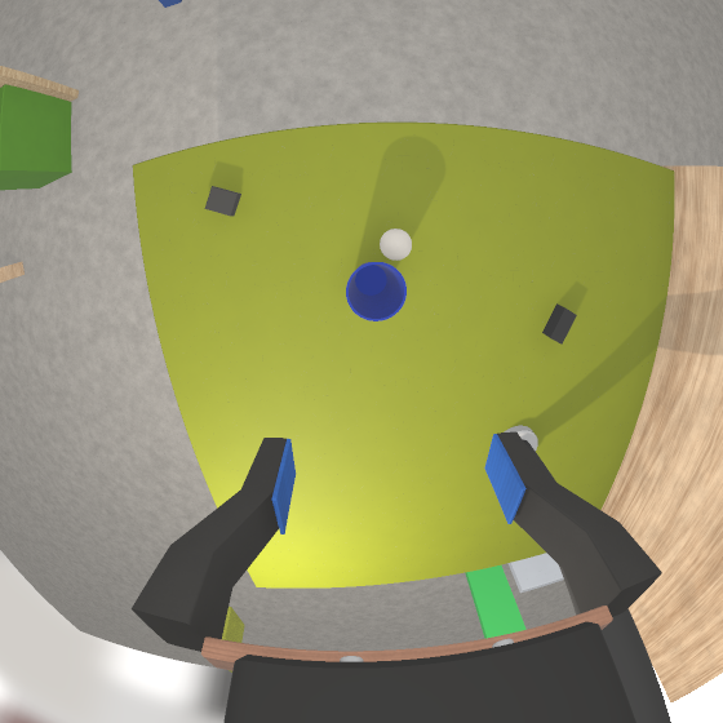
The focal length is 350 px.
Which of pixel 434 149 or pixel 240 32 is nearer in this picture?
pixel 434 149

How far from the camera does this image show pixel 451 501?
0.665 m

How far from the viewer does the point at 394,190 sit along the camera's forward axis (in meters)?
0.435

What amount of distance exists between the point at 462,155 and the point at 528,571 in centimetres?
170.7

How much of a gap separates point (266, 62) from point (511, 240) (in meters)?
1.163

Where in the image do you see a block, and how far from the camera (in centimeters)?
(222, 200), 40.7 centimeters

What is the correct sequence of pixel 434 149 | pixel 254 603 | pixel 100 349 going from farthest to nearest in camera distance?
pixel 254 603 > pixel 100 349 > pixel 434 149

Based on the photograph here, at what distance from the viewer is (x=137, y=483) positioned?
5.328ft

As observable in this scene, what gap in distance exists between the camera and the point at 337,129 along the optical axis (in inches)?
15.65

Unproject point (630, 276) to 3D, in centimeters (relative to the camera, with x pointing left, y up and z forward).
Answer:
(-49.0, 15.4, 49.4)

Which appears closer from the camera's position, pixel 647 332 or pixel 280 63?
pixel 647 332

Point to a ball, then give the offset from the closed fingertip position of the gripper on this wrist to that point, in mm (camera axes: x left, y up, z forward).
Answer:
(395,244), offset (-30, 187, 284)

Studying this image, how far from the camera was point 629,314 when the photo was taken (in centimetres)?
52.2

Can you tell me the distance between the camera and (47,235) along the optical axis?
42.22 inches

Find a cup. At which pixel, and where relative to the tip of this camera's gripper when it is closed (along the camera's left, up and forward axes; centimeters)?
(376, 291), offset (-0.7, 13.8, 34.5)

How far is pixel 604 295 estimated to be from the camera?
50.6cm

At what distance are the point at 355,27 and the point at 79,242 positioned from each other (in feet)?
4.648

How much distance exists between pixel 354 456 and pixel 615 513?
709 mm

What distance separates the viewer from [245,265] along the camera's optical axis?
464 mm

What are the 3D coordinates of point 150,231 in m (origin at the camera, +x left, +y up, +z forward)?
(0.314, 0.193, 0.431)
